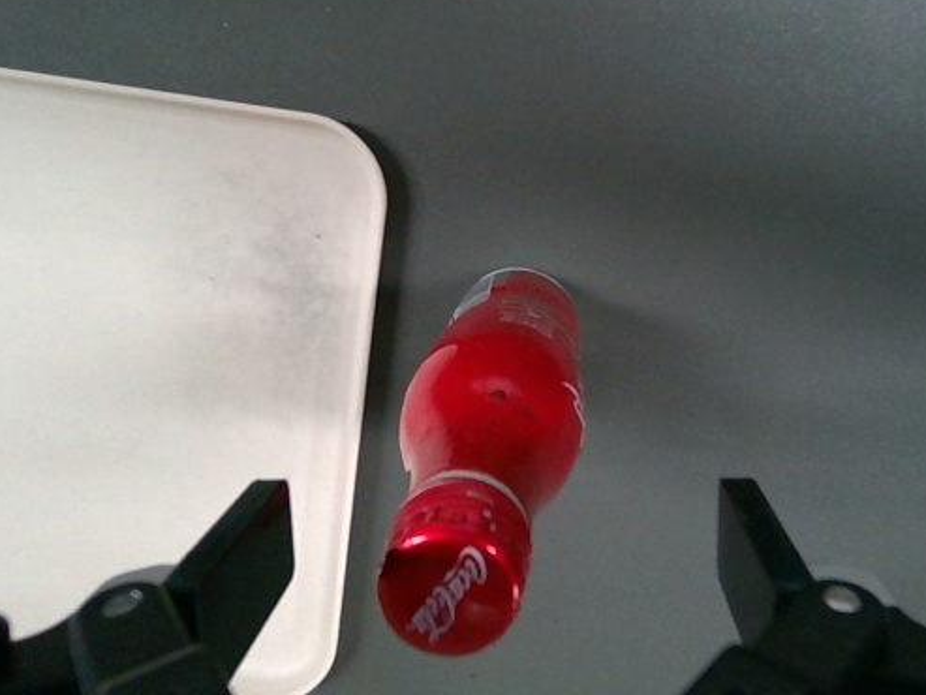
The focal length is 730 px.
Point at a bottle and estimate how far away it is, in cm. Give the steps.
Position in the image: (493, 404)
Edges: (400, 430), (559, 491)
Apparent span = √((559 - 400)² + (491 - 430)²) = 170 px
Actual span ≈ 4.4 cm
Distance = focal length × actual span / apparent span = 730 × 4.4 / 170 = 18.9 cm
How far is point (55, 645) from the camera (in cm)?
9.6
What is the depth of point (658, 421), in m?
0.318
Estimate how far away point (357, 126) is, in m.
0.300
